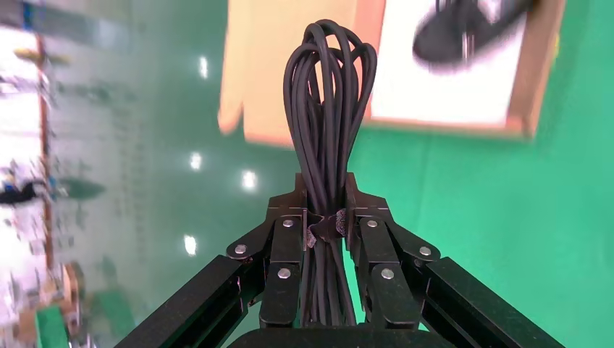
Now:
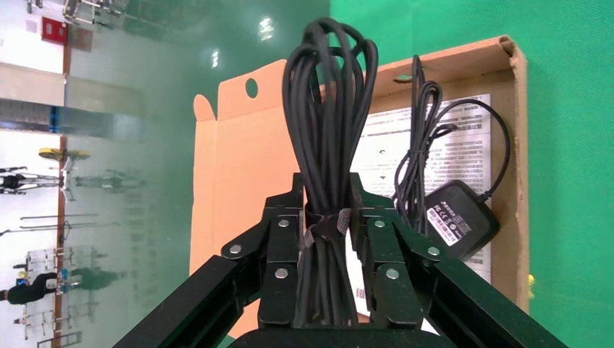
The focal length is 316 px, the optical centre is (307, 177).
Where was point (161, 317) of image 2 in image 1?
on the gripper
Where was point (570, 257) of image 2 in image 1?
[594, 16]
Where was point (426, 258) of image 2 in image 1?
on the gripper
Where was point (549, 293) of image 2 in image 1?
[566, 53]
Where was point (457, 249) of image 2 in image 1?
[494, 25]
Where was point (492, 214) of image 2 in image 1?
out of view
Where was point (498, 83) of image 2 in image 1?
out of view
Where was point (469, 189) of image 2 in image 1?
out of view
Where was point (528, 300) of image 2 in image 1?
[548, 60]
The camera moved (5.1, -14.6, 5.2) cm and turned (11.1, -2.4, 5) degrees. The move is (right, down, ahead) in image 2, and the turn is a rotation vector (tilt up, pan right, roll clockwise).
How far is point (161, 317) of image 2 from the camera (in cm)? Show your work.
Same point in image 1: it moves with the camera, so can't triangulate
Estimated depth ~ 8.0 cm
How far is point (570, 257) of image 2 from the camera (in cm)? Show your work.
Same point in image 1: (594, 16)
Lens distortion: small
Without the rotation = (594, 16) rotated by (-11.1, 2.4, -5) degrees = (582, 60)
Parallax in y = 60 - 257 = -197 px
Pixels from centre = 60 - 177 = -117 px
Depth = (focal length * move down - pixels from centre * move ahead) / parallax = (316 * (-14.6) - (-117) * 5.2) / (-197) = (-4613.6 - (-608.4)) / (-197) = -4005.2 / (-197) = 20.3 cm
